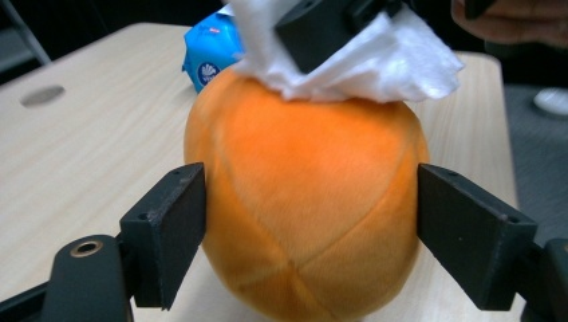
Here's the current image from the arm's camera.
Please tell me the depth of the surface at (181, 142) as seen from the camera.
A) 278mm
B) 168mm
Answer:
A
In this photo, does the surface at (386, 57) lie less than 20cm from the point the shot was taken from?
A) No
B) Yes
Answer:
B
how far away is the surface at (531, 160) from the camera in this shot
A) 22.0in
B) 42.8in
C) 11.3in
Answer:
B
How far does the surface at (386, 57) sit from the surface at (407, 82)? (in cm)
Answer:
1.0cm
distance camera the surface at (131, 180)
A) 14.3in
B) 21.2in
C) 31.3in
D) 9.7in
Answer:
D
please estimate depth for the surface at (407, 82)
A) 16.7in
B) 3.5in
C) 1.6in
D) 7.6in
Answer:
B
